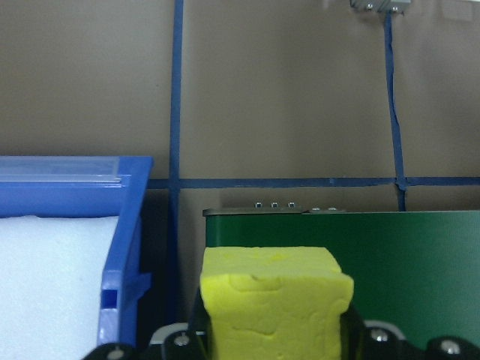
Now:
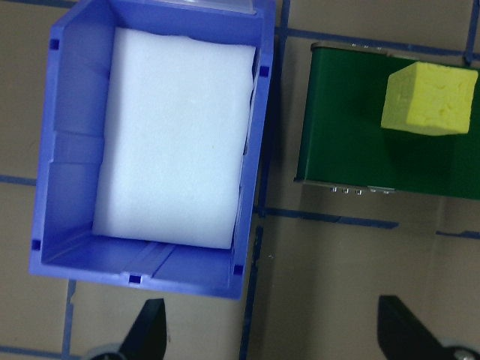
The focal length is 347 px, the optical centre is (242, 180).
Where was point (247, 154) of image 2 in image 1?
out of view
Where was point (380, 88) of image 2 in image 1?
hidden
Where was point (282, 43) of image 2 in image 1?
[174, 196]
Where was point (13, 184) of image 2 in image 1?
out of view
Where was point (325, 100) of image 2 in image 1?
hidden
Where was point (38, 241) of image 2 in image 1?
out of view
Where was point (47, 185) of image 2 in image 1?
out of view
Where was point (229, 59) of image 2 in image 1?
[98, 238]
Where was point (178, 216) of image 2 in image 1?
out of view
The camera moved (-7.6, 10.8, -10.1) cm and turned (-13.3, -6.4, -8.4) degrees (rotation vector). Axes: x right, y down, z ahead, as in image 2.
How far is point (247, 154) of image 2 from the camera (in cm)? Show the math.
In image 1: out of view, so can't triangulate
Estimated depth ≈ 32.2 cm
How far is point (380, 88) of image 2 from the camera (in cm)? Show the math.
In image 1: hidden, so can't triangulate
Estimated depth ≈ 38.1 cm
